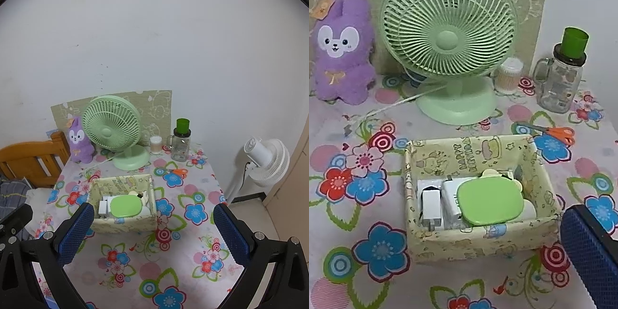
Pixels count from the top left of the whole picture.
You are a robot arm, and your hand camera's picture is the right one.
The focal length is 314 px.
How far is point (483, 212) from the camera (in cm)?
39.5
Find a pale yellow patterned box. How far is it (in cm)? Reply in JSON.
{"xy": [478, 239], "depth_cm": 35.5}
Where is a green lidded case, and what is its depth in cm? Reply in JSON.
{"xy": [489, 202], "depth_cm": 40.7}
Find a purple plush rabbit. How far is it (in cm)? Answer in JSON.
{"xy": [341, 52], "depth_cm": 60.1}
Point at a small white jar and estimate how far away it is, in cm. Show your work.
Position in the image: (508, 75)
Endpoints: (499, 94), (516, 57)
Size in pixels = sqrt((516 - 499)^2 + (94 - 57)^2) = 41 px
Actual size: about 9.2 cm
Depth = focal length * actual size / size in pixels = 314 * 9.2 / 41 = 70.5 cm
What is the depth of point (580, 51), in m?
0.562
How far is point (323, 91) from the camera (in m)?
0.648
